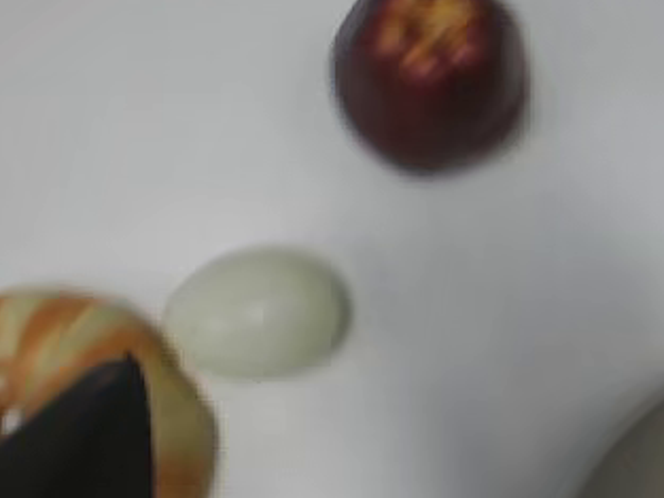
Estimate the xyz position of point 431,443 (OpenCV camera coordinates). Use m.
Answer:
(0.035, 0.068, 0.369)

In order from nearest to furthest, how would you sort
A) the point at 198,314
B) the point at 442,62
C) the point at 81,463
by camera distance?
the point at 81,463
the point at 442,62
the point at 198,314

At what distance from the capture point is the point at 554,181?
1.225 ft

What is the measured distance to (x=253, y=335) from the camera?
0.338m

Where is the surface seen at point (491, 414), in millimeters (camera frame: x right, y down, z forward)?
(56, 58, 369)

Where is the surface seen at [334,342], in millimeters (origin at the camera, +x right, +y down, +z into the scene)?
(1, 32, 362)

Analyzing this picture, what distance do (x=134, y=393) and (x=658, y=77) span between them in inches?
12.07

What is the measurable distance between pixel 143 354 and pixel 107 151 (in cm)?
8.0

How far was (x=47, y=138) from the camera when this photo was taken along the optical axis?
1.253 feet

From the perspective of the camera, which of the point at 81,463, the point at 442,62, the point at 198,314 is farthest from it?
the point at 198,314

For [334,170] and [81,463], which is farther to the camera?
[334,170]

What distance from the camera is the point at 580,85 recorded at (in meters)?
0.375

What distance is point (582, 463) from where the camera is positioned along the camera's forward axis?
36.6 cm

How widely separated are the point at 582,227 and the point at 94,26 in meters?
0.193

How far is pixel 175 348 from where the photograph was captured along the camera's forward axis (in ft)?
1.168

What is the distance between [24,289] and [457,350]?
5.91 inches

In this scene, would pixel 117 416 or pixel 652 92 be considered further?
pixel 652 92

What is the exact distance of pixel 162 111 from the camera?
38.1 cm

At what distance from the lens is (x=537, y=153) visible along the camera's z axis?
37.4 cm

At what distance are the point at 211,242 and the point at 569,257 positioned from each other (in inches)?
5.07

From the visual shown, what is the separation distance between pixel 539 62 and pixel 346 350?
127mm

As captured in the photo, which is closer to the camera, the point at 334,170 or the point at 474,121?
the point at 474,121

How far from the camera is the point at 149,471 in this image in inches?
4.82
